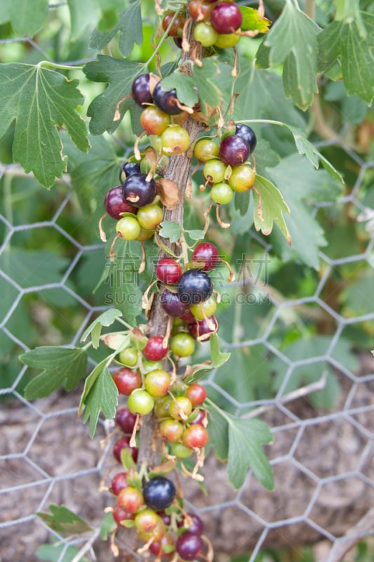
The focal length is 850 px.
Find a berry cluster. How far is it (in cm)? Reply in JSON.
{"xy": [157, 516], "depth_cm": 25.0}
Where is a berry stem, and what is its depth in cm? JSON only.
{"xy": [156, 310], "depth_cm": 24.7}
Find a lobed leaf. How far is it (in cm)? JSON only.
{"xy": [99, 396], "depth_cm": 23.5}
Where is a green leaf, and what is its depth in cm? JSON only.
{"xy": [303, 207], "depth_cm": 32.1}
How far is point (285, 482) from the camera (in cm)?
32.7
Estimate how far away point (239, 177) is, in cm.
22.8
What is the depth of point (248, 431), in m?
0.277
